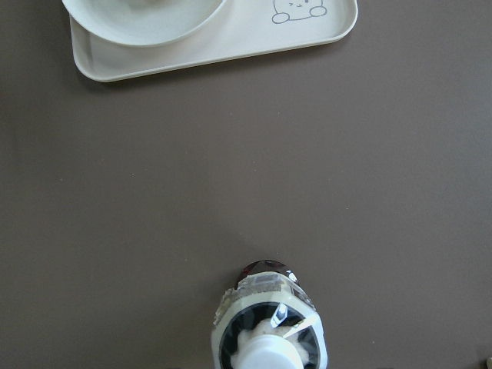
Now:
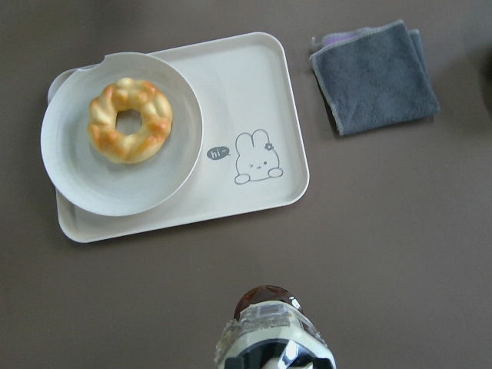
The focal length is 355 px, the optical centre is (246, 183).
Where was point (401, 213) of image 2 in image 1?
[459, 55]
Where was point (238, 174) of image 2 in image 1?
[276, 12]
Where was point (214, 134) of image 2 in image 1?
out of view
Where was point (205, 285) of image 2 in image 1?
[237, 131]
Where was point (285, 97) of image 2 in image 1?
out of view
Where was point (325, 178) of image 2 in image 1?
[373, 18]
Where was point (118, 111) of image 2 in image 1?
out of view
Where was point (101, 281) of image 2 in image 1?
[120, 127]
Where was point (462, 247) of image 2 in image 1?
out of view
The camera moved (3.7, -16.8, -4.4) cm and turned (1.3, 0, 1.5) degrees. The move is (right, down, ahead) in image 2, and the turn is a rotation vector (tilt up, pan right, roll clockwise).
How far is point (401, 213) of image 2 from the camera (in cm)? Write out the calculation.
In image 1: (459, 55)
Lens distortion: small
Without the rotation = (459, 55) rotated by (-1.3, 0, -1.5) degrees = (454, 59)
Parallax in y = 59 - 213 = -154 px
Pixels from centre = 59 - 183 = -124 px
Depth = (focal length * move down - pixels from centre * move ahead) / parallax = (355 * (-16.8) - (-124) * (-4.4)) / (-154) = (-5964 - 545.6) / (-154) = -6509.6 / (-154) = 42.3 cm
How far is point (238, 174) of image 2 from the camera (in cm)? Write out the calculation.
In image 1: (276, 12)
Lens distortion: small
Without the rotation = (276, 12) rotated by (-1.3, 0, -1.5) degrees = (271, 21)
Parallax in y = 21 - 174 = -153 px
Pixels from centre = 21 - 183 = -162 px
Depth = (focal length * move down - pixels from centre * move ahead) / parallax = (355 * (-16.8) - (-162) * (-4.4)) / (-153) = (-5964 - 712.8) / (-153) = -6676.8 / (-153) = 43.6 cm
